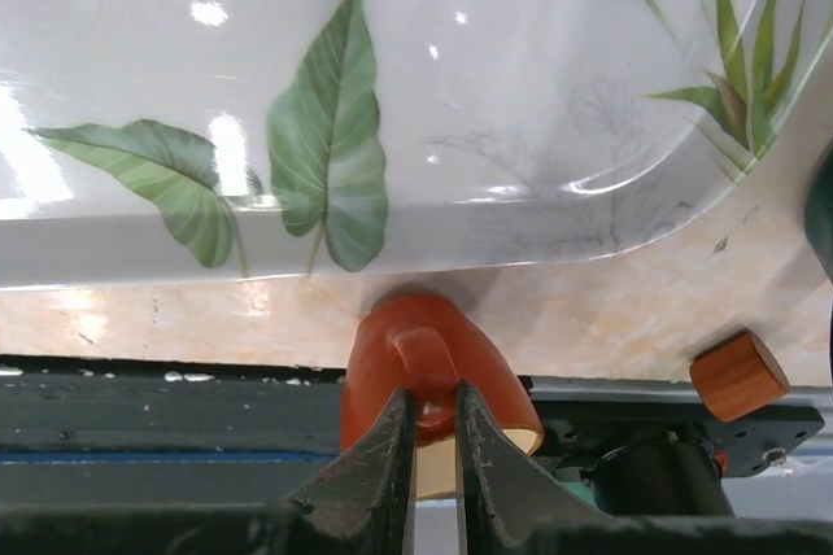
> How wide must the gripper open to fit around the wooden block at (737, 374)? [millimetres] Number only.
35
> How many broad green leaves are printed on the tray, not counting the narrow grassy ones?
There are two broad green leaves.
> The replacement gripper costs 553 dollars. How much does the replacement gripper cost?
553 dollars
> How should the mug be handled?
Grip it gently and avoid knocking it.
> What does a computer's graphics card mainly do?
Produces images for the screen
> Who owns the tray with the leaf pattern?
Can't tell from the photo.
